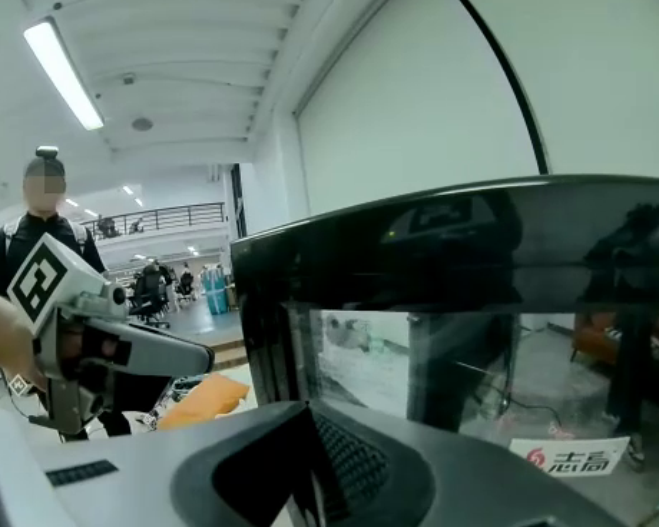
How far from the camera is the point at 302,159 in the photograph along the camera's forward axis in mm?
2041

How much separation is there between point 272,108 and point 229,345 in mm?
2715

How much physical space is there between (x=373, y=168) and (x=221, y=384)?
1597 millimetres

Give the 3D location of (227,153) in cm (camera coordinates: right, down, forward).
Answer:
(-139.4, -157.7, 273.0)

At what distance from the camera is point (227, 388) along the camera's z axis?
104.7 cm

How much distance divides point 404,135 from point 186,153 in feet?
9.30

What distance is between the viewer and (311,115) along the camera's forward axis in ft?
5.89

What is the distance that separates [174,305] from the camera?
174.58 inches

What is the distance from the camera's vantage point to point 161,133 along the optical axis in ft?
6.78

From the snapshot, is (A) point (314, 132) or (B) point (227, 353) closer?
(A) point (314, 132)

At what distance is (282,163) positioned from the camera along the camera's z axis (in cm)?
196.9

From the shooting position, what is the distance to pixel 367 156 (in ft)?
4.21

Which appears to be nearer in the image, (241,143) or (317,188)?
(317,188)

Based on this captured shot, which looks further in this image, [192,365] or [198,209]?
[198,209]

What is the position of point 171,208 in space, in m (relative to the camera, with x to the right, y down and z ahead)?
(-5.089, -1.953, 6.005)

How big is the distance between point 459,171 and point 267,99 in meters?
2.11

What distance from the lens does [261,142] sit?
2495 mm
